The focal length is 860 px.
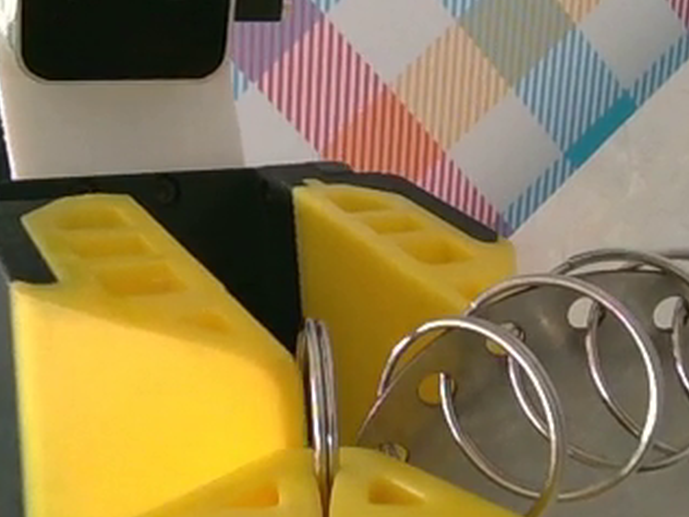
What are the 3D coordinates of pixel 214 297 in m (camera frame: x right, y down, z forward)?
(-0.016, 0.005, 0.108)

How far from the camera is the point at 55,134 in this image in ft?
0.535

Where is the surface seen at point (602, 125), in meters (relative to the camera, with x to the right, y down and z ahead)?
(0.254, -0.132, 0.844)

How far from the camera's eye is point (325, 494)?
82 millimetres

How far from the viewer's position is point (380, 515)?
0.077 metres

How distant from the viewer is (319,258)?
154mm

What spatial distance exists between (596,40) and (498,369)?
0.766 meters

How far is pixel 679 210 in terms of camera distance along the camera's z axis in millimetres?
639

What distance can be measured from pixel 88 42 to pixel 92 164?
0.024m

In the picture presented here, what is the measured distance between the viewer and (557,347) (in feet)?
0.410

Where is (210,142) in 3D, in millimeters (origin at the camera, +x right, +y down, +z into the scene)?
(-28, -24, 177)

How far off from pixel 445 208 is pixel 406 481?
0.084 metres

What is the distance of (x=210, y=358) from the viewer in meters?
0.095

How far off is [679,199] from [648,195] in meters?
0.032

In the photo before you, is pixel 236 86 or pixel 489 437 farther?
pixel 236 86

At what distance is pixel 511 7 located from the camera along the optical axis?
0.782m

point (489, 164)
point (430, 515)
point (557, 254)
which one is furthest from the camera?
point (489, 164)

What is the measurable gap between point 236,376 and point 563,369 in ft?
0.173

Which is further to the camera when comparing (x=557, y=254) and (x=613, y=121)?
(x=613, y=121)

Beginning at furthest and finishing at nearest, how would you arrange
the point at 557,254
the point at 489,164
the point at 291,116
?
1. the point at 489,164
2. the point at 291,116
3. the point at 557,254

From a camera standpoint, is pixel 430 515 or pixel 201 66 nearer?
pixel 430 515

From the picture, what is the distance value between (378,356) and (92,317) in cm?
5.5

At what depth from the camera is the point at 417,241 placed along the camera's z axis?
143 millimetres
